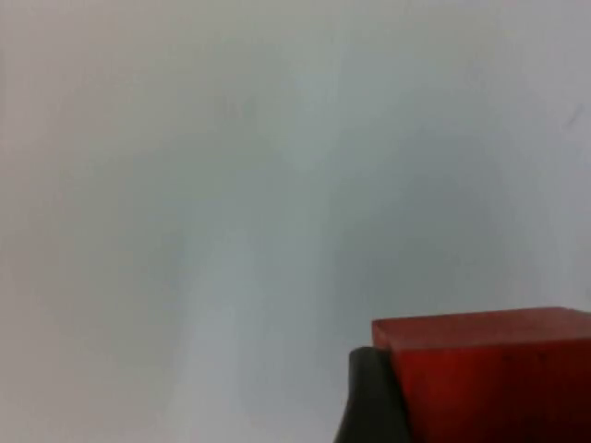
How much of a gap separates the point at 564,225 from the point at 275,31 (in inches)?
8.59

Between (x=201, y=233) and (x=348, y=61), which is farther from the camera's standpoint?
(x=348, y=61)

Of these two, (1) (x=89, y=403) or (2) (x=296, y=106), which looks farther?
(2) (x=296, y=106)

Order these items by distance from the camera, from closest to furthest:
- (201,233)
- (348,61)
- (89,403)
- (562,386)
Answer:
(562,386) → (89,403) → (201,233) → (348,61)

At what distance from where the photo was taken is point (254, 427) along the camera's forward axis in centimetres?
28.8

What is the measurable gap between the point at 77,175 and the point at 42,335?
0.097 metres

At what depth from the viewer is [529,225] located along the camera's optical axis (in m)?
0.323

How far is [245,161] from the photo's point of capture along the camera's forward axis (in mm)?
343

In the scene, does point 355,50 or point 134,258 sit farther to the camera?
point 355,50

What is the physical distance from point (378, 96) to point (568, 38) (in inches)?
5.16

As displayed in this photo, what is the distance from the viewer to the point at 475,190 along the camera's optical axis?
33.2cm

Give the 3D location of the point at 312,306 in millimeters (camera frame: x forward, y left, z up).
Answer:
(310, -10, -38)

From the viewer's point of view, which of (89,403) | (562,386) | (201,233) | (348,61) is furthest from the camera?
(348,61)

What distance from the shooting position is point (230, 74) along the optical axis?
367 millimetres

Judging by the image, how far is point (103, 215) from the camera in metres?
0.334

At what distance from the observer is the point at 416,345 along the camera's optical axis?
0.346 ft

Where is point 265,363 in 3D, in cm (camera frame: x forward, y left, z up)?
(29.9, 1.5, -6.7)

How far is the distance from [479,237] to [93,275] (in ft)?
0.721

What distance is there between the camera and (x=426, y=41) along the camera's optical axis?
1.214 ft

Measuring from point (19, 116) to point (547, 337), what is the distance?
0.351 metres

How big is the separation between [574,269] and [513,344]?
24.2cm

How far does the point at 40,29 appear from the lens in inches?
15.16

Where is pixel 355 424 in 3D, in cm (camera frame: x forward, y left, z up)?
(8.3, -0.9, -2.7)
